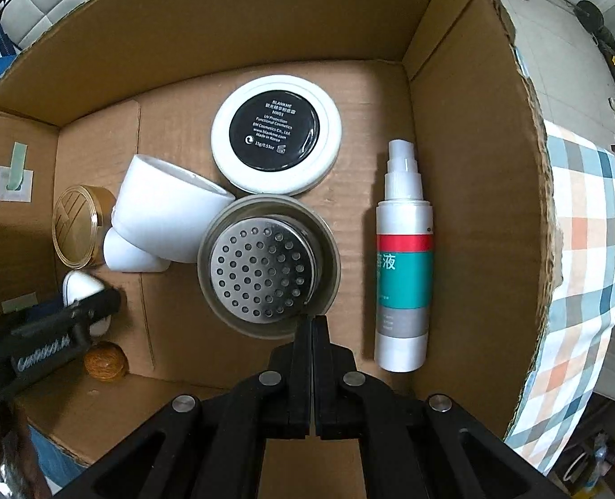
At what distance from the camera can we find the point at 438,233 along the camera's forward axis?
0.149 meters

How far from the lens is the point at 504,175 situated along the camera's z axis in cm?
8.4

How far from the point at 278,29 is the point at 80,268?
0.213 m

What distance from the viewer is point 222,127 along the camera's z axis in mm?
137

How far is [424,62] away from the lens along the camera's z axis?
0.129 m

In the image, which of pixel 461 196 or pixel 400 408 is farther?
pixel 461 196

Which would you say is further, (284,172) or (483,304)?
(284,172)

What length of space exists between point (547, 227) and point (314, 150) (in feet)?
0.369

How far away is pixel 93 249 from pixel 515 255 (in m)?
0.238

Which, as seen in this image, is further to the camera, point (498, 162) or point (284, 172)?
point (284, 172)

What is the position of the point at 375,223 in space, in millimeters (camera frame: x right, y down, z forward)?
(42, -16, 167)

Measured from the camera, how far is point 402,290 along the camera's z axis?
0.139 m

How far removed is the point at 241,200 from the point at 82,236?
137 mm

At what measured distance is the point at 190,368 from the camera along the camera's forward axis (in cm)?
18.6

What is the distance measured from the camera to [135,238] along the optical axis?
0.118 metres

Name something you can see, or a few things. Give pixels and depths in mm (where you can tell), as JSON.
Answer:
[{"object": "checked cloth", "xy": [582, 262]}, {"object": "white cup", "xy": [164, 217], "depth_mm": 119}, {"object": "white compact", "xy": [277, 132], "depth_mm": 137}, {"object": "white spray bottle", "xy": [402, 262], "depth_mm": 139}, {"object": "perforated metal strainer", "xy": [263, 271], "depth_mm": 115}]

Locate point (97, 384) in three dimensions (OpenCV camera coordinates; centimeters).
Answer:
(-17.9, 11.4, 16.3)

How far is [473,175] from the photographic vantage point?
0.351 feet
